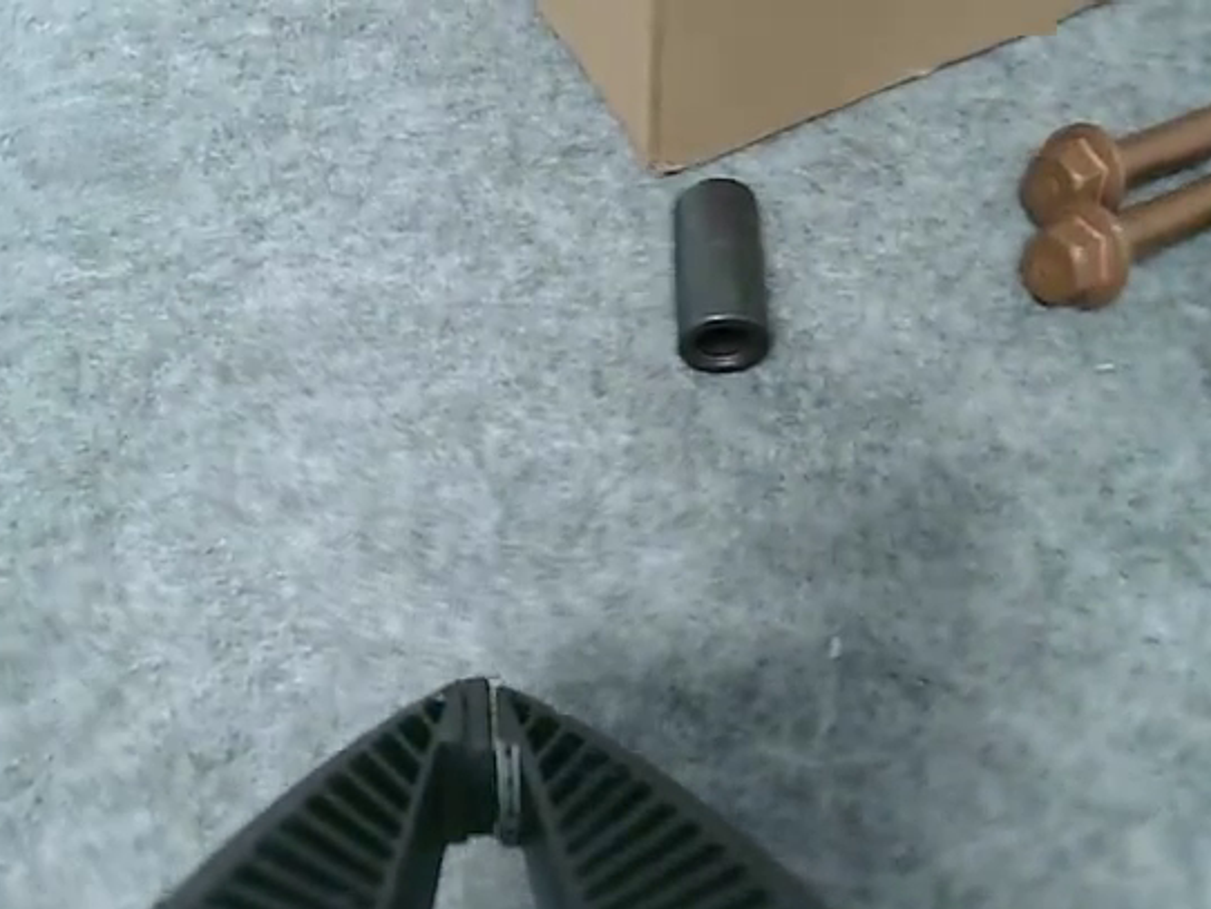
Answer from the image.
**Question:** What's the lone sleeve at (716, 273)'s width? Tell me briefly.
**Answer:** The width across the lone sleeve at (716, 273) works out to 0.017 metres.

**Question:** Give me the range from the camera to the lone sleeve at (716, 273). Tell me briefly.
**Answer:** The depth of the lone sleeve at (716, 273) is 0.191 metres.

